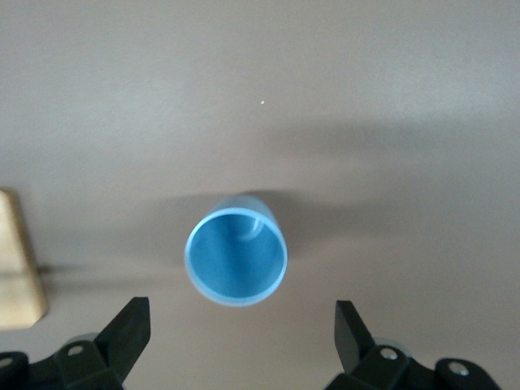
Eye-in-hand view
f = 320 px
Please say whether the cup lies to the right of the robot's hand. No.
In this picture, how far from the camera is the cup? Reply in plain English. The scene depth at the cup is 12.8 in.
